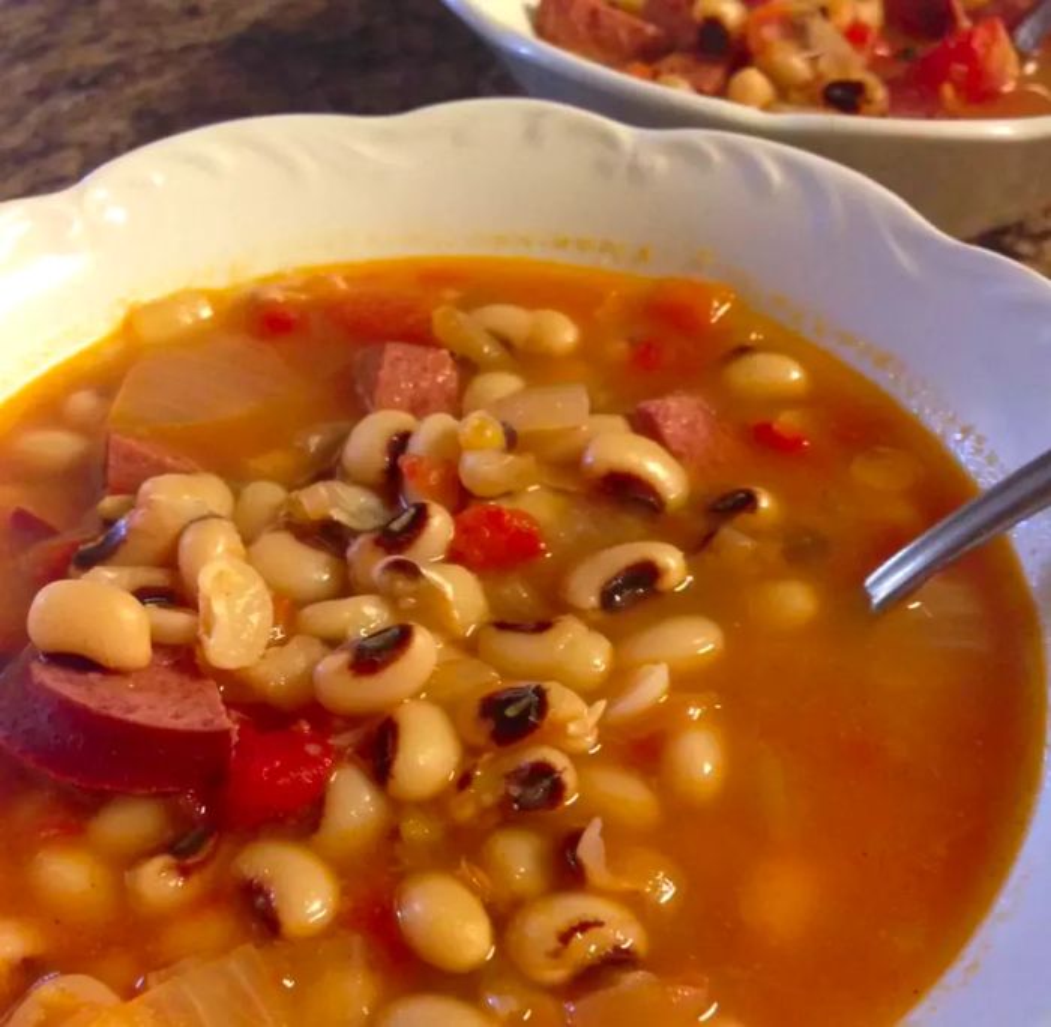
Between the diced tomato near (275, 775) and the sliced sausage near (407, 379), the one more in the foreground is the diced tomato.
The 3D distance between the diced tomato near (275, 775) and the onion piece near (200, 385) comes to 2 inches.
The depth of the black-eyed pea near (572, 936) is 7 inches.
